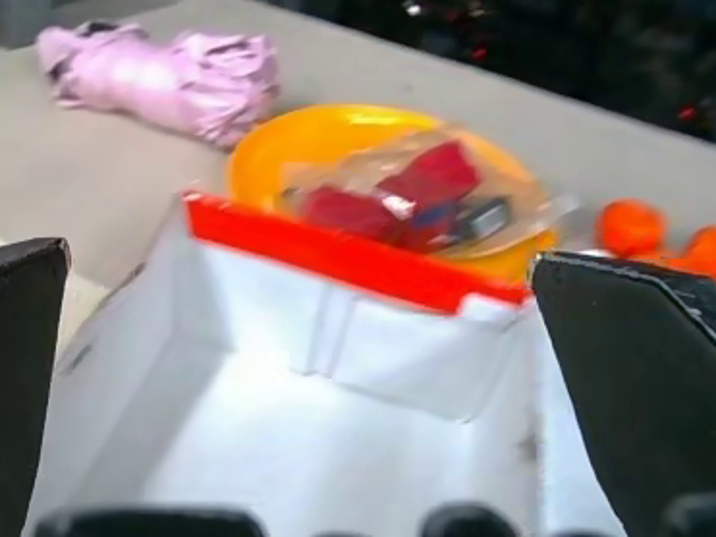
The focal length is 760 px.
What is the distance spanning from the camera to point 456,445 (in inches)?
13.06

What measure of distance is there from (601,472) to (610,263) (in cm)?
2.4

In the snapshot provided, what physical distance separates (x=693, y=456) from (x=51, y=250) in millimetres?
73

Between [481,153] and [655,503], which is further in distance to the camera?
[481,153]

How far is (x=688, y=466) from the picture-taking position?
0.076 meters

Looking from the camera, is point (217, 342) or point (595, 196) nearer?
point (217, 342)

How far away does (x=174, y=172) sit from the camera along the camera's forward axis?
0.468 metres

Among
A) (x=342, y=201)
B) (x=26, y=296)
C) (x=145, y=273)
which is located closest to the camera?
(x=26, y=296)

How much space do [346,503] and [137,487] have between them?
80 mm

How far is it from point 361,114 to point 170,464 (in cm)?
30.3

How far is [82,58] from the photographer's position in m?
0.484

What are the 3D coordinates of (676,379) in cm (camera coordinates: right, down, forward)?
(3.0, 1.0, 7.7)

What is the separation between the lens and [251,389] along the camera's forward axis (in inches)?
13.12

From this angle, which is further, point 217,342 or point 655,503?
point 217,342

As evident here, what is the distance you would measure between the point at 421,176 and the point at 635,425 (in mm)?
352

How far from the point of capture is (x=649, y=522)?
8.2cm

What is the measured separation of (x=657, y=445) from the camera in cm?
8.1

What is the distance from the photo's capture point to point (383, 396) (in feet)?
1.119

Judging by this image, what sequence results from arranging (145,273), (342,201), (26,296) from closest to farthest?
1. (26,296)
2. (145,273)
3. (342,201)

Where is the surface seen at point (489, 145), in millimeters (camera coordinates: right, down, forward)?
(86, -82, 516)

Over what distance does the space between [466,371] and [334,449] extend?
0.063 m

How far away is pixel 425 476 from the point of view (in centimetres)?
31.7

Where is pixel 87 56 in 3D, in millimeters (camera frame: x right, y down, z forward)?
(-180, -142, 484)
